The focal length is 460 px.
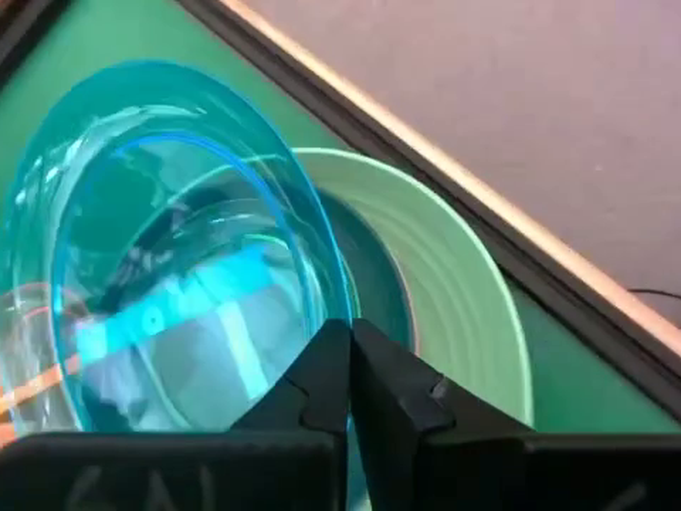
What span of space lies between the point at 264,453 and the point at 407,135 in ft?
0.884

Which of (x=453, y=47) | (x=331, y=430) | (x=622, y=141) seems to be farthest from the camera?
(x=453, y=47)

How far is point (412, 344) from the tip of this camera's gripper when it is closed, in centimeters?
10.5

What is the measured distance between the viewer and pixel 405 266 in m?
0.230

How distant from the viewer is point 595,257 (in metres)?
0.252

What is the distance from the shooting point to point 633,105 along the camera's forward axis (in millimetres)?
268

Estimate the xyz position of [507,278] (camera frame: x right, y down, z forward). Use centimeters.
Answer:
(8.8, 1.3, 25.5)

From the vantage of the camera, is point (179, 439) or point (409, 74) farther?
point (409, 74)

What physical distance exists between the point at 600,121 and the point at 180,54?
30.5cm

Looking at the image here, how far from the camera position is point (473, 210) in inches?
10.37

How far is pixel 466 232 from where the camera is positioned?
0.221 meters

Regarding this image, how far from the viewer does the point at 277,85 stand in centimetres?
33.3

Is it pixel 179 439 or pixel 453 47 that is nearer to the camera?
pixel 179 439

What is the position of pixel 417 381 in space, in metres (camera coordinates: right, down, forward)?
(0.012, 0.020, 0.075)

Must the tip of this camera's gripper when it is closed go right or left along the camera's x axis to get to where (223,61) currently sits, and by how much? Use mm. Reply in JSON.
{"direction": "left", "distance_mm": 92}

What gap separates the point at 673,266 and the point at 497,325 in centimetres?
10.2

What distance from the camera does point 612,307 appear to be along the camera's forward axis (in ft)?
0.746

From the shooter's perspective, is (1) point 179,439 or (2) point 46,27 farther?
(2) point 46,27

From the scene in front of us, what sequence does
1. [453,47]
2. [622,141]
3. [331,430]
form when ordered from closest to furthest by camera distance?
[331,430]
[622,141]
[453,47]

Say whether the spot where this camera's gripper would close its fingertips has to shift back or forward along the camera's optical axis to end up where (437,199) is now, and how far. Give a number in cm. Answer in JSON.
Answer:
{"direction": "forward", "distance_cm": 11.9}

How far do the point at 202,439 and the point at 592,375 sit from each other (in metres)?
0.242

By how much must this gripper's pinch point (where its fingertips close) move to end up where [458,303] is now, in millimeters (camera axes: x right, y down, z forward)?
(55, 3, 117)

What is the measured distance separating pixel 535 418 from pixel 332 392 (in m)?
0.201

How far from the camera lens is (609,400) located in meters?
0.228

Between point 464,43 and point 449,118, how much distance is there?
53 mm

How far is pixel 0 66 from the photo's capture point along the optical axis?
1.400ft

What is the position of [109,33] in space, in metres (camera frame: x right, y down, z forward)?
(-0.209, -0.202, 0.402)
